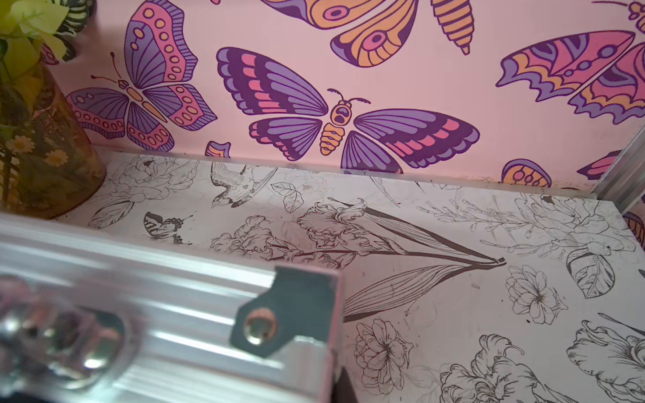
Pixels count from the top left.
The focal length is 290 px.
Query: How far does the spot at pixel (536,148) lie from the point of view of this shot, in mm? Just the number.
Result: 426
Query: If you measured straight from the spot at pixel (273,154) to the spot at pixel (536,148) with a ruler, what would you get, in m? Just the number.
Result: 0.395
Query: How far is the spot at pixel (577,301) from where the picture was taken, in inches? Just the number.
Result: 12.2
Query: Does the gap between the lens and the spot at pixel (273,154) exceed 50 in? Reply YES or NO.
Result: NO.
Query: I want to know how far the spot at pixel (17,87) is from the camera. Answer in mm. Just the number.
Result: 339
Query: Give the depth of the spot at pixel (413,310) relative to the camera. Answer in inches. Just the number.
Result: 12.2
